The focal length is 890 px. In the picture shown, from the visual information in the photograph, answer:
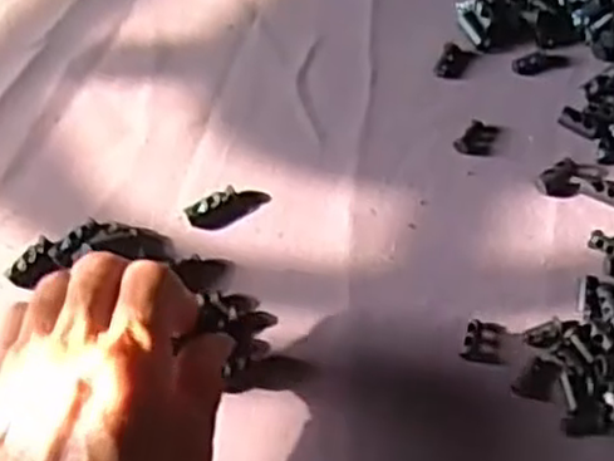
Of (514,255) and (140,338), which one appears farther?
(514,255)

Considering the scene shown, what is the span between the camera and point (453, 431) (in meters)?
0.34

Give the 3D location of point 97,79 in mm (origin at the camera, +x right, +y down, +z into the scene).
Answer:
(-101, -73, 436)

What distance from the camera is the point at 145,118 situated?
42.3cm

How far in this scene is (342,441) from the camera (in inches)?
13.68

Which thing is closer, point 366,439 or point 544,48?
point 366,439

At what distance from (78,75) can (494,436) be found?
25.8cm

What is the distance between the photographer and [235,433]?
350mm

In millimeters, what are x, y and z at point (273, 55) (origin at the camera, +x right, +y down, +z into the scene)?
(-16, -84, 429)

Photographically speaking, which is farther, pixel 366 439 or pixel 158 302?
pixel 366 439

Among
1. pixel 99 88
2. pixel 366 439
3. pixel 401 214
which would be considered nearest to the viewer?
pixel 366 439

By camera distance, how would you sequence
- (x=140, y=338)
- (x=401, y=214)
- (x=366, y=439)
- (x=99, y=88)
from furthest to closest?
(x=99, y=88) > (x=401, y=214) > (x=366, y=439) > (x=140, y=338)

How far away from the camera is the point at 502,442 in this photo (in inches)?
13.27

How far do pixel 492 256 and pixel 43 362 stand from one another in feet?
0.62

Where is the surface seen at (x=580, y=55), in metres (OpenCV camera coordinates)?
(0.127, -0.081, 0.410)

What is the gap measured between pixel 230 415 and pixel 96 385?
0.323ft

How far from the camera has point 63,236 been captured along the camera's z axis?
1.289ft

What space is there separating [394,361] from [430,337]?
0.057ft

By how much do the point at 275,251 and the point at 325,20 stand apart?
0.404ft

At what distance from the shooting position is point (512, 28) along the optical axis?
413mm

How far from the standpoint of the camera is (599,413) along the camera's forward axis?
33.6cm

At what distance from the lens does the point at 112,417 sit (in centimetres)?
26.3

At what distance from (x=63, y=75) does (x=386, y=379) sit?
0.22 meters
